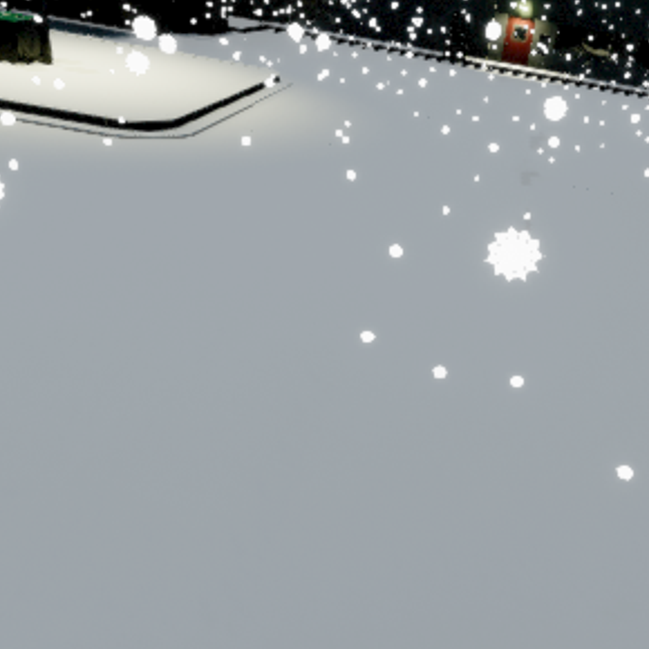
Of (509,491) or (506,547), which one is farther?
(509,491)

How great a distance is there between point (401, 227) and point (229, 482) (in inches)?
290

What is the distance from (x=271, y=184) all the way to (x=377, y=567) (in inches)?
385

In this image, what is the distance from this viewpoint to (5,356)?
746cm

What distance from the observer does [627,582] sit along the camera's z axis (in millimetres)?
5012

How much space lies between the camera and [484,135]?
824 inches

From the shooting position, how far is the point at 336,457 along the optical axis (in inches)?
247

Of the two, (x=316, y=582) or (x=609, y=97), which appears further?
(x=609, y=97)

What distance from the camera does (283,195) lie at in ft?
43.3

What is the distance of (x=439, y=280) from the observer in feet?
33.7

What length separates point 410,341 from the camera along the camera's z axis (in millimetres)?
8437

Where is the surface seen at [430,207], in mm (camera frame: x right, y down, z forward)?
(2087, -2192, 13614)

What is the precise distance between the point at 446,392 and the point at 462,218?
21.3 ft

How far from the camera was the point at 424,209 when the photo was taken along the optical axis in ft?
44.1

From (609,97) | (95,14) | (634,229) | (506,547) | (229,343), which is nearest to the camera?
(506,547)

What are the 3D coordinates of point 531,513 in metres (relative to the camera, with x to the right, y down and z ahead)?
(1.74, 1.59, 5.69)

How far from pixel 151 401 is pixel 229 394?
70cm

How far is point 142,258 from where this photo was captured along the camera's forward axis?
999 cm

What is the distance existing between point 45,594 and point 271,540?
1451 mm

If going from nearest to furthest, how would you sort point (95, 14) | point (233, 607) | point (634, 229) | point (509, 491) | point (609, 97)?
point (233, 607) < point (509, 491) < point (634, 229) < point (95, 14) < point (609, 97)

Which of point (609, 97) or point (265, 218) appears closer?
point (265, 218)

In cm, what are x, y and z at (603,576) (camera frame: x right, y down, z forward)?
(212, 193, 507)

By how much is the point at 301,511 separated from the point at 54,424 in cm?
232
